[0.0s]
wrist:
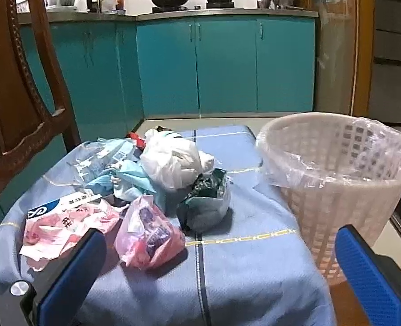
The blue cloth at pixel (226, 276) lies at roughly 25.4 centimetres from the camera.
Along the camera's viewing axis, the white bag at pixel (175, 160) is 34.3 centimetres out.
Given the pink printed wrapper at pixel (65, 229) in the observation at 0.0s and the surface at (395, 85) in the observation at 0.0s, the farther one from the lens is the surface at (395, 85) in the observation at 0.0s.
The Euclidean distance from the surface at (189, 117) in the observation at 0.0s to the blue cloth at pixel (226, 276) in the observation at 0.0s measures 180.7 centimetres.
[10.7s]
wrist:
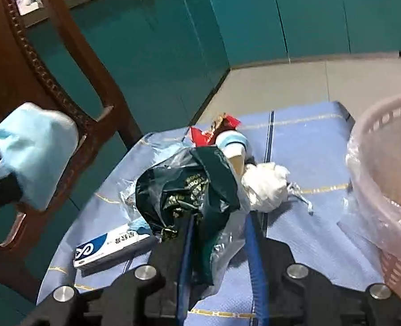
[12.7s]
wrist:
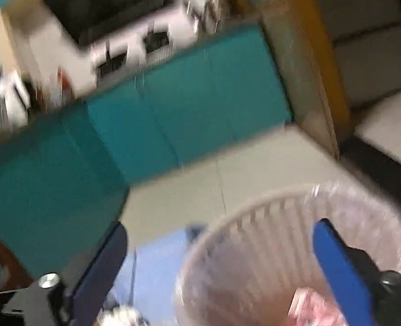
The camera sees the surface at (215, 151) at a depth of 187.7 centimetres.
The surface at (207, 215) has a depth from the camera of 132.9 centimetres.
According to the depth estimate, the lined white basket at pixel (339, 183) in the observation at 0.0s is 29.0 centimetres from the camera.
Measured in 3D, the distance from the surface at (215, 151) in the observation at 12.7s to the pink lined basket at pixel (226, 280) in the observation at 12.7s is 153.4 centimetres.
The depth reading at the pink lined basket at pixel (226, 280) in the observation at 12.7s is 36.4 centimetres.
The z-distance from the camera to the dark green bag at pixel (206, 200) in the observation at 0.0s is 30.0 centimetres.
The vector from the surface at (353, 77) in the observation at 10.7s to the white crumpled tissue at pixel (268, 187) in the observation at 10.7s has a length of 138.4 centimetres.
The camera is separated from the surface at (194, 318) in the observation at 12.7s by 27.3 centimetres.
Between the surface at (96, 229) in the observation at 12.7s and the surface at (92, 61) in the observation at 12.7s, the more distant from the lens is the surface at (92, 61) in the observation at 12.7s.
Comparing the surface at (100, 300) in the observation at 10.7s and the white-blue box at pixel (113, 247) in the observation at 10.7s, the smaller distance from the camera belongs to the surface at (100, 300) in the observation at 10.7s.
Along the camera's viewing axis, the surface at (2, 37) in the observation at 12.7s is 154.6 centimetres out.
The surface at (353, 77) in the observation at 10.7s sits 130.9 centimetres from the camera.
